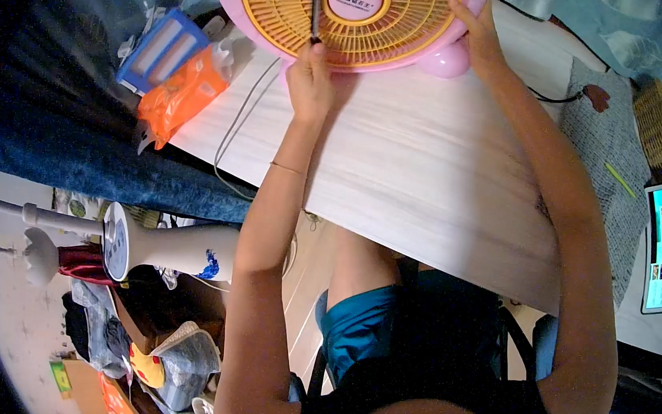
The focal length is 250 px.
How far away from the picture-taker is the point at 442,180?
0.956ft

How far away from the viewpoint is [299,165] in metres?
0.311

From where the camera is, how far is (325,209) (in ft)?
1.091

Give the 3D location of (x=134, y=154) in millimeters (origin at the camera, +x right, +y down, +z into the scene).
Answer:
(-541, -144, 502)

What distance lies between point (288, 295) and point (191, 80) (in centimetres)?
109.3

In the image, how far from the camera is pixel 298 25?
0.823 feet

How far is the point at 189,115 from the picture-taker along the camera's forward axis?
45.1 cm

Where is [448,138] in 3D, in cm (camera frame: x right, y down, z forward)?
(15.9, -9.3, 29.8)

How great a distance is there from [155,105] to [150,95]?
0.047 meters

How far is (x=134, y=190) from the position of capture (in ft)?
1.754

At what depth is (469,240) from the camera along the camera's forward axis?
26.6cm

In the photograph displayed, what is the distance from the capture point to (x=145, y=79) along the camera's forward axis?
1.426ft

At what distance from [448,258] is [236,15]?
0.419m

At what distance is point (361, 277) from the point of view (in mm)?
538

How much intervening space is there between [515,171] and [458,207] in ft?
0.328

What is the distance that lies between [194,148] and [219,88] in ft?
0.497

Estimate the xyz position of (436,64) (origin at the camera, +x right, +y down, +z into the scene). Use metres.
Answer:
(0.158, -0.221, 0.306)

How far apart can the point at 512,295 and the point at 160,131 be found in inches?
28.13
